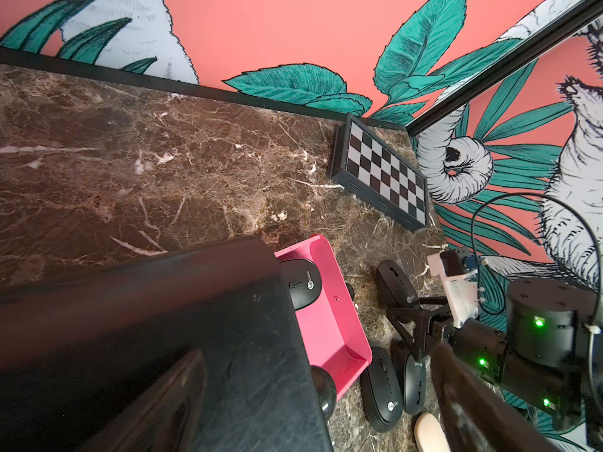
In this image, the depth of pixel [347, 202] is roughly 45.5 cm.
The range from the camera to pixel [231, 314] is 11.5 cm.
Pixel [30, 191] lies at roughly 23.6 cm from the camera.
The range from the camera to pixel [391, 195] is 47.4 cm.
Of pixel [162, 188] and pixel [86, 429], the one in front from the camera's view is pixel [86, 429].
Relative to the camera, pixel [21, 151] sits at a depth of 23.9 cm.
